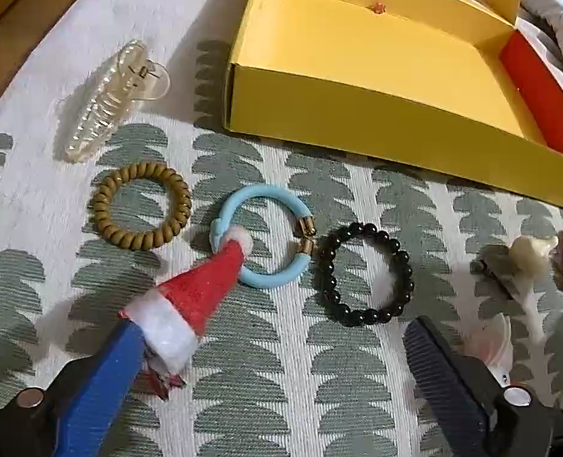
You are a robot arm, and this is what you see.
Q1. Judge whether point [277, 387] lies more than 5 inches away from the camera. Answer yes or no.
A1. yes

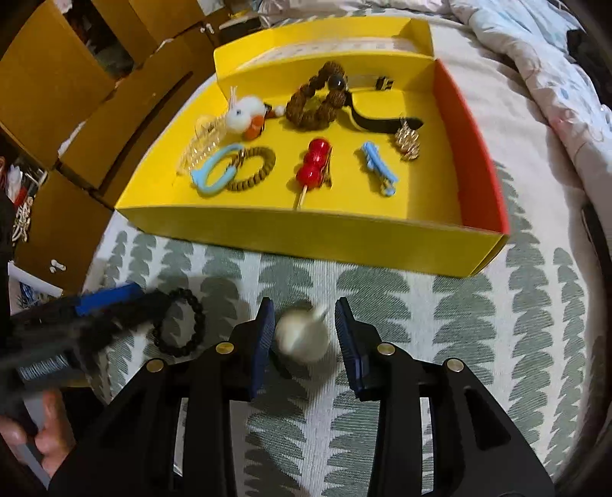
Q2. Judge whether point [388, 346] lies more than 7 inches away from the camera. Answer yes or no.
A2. no

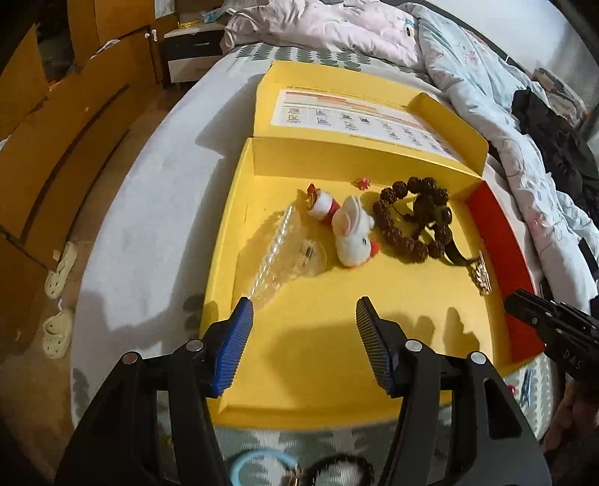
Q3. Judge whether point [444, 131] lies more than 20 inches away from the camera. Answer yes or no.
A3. no

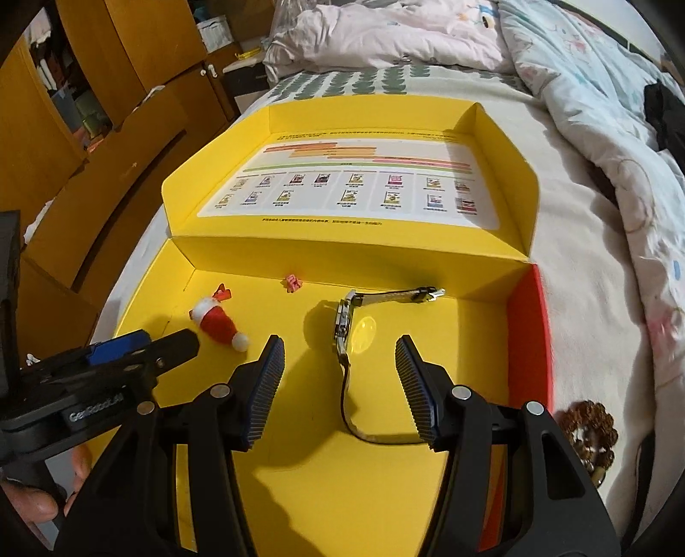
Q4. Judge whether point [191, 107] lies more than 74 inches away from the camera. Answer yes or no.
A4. no

